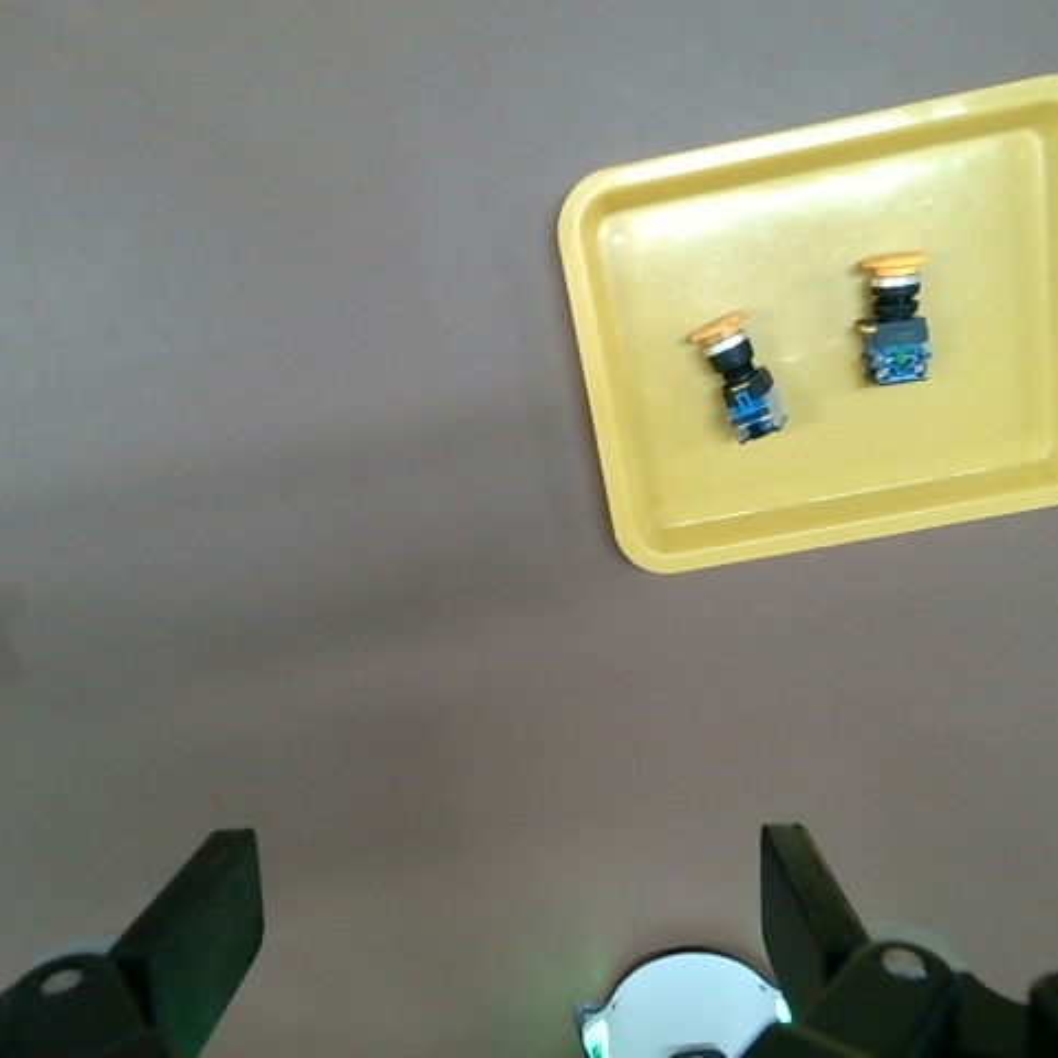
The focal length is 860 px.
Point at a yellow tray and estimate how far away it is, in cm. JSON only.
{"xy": [990, 177], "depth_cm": 53.4}
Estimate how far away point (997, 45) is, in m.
0.512
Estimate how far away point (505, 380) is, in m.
0.579
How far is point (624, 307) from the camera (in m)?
0.564
